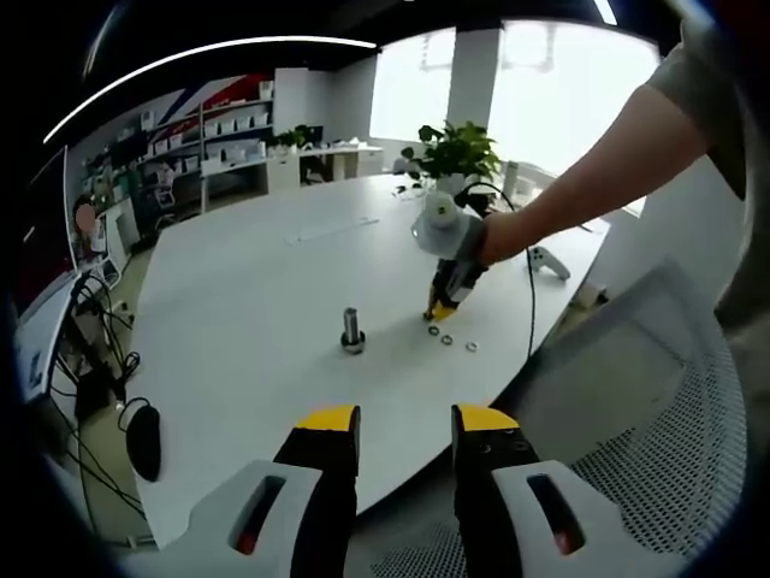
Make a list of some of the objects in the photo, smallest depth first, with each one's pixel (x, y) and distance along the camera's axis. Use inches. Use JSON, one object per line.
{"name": "metal bolt", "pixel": [350, 314], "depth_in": 12.8}
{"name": "metal nut", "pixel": [357, 347], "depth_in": 13.8}
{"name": "white desk", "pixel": [255, 317], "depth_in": 15.4}
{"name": "white game controller", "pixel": [539, 257], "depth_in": 23.7}
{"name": "green potted plant", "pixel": [454, 159], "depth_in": 36.5}
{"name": "white desk", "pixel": [283, 174], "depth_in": 97.0}
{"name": "green potted plant", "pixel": [291, 140], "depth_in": 102.7}

